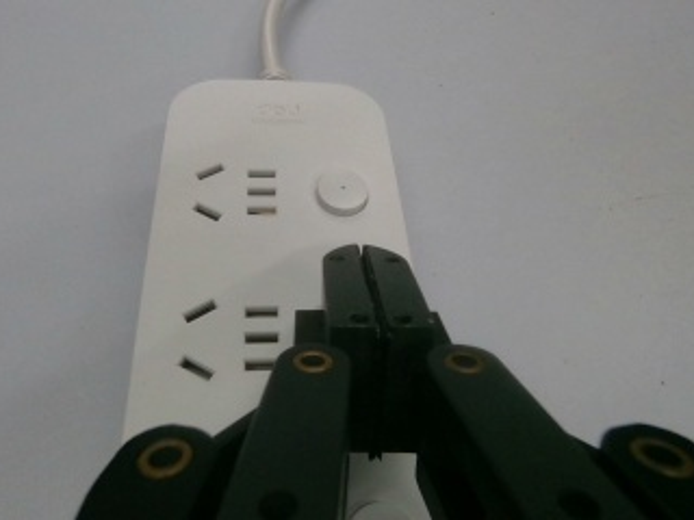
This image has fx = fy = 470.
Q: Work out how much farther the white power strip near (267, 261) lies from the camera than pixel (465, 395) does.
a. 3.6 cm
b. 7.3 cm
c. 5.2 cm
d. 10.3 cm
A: c. 5.2 cm
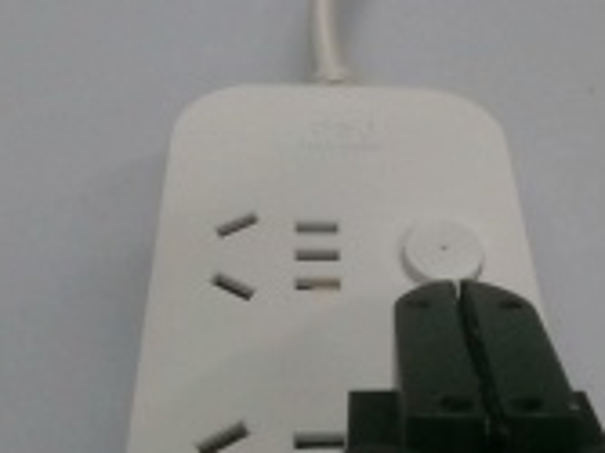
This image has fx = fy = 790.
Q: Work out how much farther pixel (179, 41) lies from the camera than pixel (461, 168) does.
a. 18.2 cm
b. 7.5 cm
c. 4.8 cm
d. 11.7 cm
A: b. 7.5 cm
